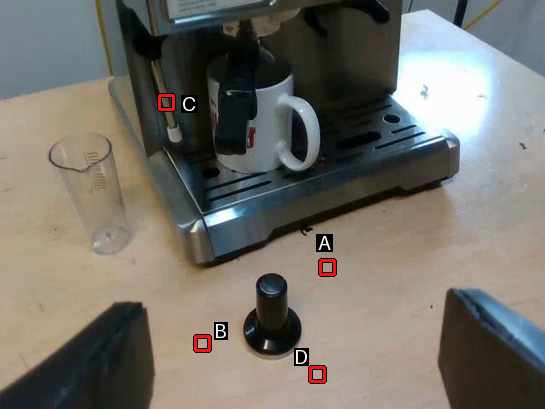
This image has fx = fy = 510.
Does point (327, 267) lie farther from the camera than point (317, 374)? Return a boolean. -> True
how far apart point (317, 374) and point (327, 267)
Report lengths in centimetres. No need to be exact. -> 11
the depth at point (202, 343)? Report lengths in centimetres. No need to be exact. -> 44
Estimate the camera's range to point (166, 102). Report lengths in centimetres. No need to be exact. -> 49
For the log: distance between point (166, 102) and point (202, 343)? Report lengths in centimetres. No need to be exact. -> 22
